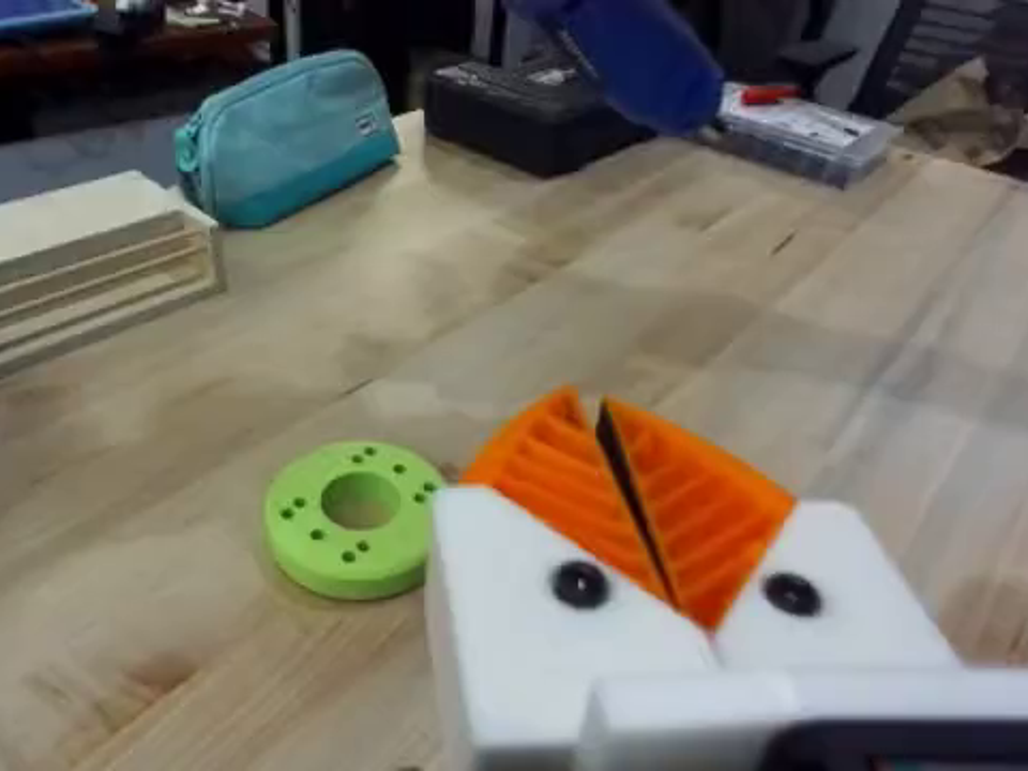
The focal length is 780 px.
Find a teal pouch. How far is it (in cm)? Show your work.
Pixel: (283, 131)
Endpoints: (254, 75), (312, 201)
Apparent span = √((312 - 254)² + (201 - 75)²) = 139 px
Actual span ≈ 10.6 cm
Distance from the camera = focal length × actual span / apparent span = 780 × 10.6 / 139 = 59.5 cm
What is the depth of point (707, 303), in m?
0.569
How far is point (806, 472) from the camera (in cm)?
43.1
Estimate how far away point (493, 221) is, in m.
0.656
